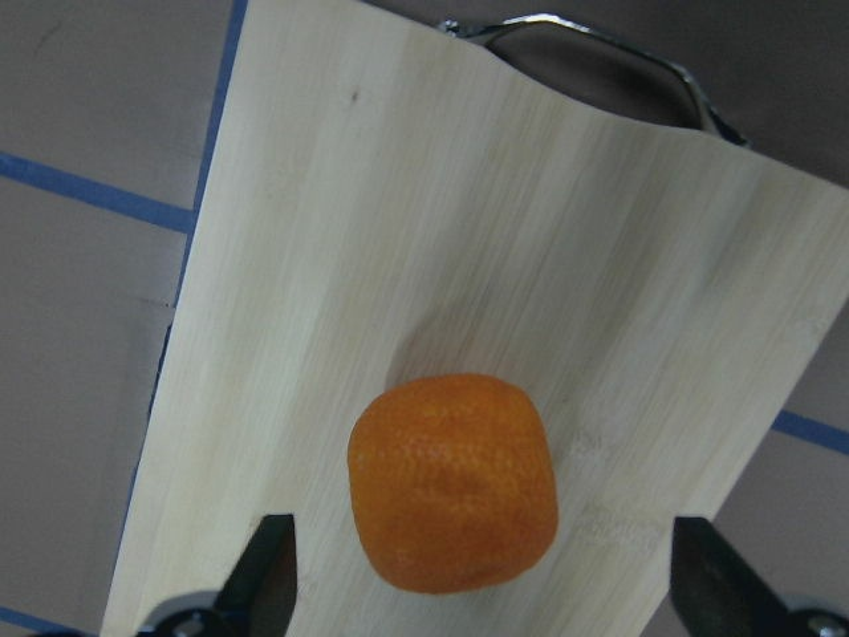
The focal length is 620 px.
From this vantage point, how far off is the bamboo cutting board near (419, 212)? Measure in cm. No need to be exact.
The depth is 23 cm.
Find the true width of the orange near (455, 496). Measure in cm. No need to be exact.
I'd put it at 7 cm.
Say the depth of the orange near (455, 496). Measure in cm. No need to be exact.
Maybe 19 cm.
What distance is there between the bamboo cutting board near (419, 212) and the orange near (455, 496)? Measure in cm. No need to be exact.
The distance is about 10 cm.
